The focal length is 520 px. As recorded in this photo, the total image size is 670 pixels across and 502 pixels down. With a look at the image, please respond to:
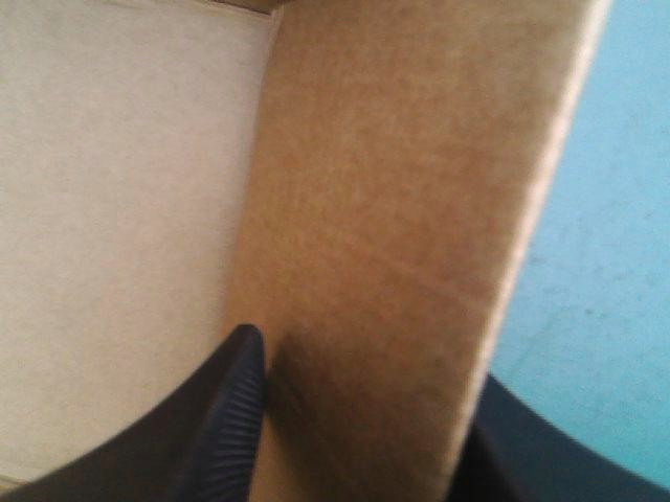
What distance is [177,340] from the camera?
184mm

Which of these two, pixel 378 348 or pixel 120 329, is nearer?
pixel 378 348

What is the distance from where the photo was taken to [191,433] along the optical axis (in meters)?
0.075

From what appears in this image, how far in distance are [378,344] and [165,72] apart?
12.6 cm

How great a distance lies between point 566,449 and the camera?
0.238ft

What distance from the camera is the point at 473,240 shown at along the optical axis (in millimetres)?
72

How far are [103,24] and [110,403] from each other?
13.1 cm

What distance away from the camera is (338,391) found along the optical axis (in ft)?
0.321

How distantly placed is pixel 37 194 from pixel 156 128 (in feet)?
0.152

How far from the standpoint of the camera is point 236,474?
0.307ft

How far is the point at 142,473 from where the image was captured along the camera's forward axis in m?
0.065

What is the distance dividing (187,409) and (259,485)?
2.35 inches

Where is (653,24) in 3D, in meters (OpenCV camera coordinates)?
(0.105, -0.067, 0.171)

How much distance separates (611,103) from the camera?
0.572 feet

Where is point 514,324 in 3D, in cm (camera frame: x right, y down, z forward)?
(6.4, 3.5, 18.4)

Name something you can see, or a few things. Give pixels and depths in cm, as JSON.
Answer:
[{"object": "tray floor", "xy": [116, 209], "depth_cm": 17.6}]

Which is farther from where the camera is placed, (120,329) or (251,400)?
(120,329)
